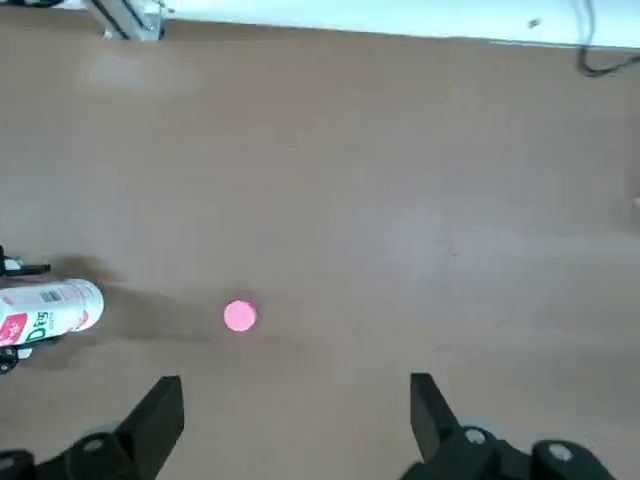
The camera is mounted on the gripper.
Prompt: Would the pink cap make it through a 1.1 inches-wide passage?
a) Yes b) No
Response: b)

